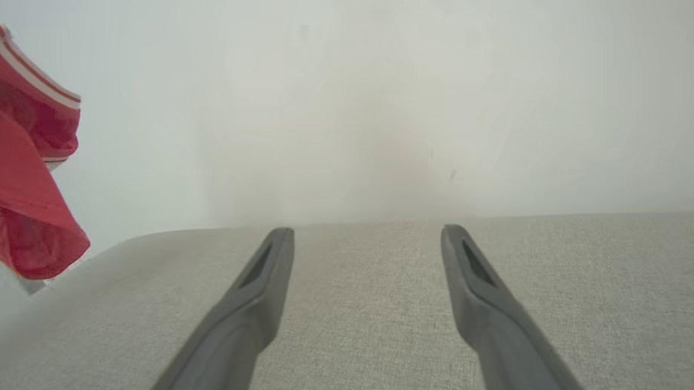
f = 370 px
Q1. Which is nearer to us in this shot, the surface at (272, 155) or the surface at (12, 298)?
1. the surface at (272, 155)
2. the surface at (12, 298)
A1. 1.

Q2. Camera distance of the surface at (303, 47)?
1. 119.7cm
2. 57.6cm
A2. 2.

Q3. How far away does the surface at (87, 355) sit from the point where this was shot?
1. 33.1cm
2. 17.4cm
A3. 1.

